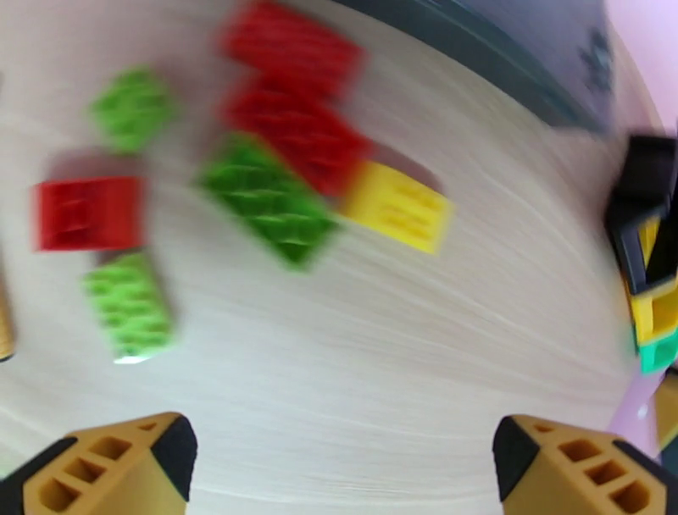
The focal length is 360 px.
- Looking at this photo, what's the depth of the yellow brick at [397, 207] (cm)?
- 18 cm
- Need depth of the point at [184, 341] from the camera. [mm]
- 171 mm
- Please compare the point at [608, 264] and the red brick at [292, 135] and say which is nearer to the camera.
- the red brick at [292, 135]
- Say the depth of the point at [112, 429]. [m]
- 0.07 m
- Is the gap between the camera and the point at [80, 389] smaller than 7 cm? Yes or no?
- no
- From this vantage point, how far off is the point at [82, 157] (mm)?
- 133 mm
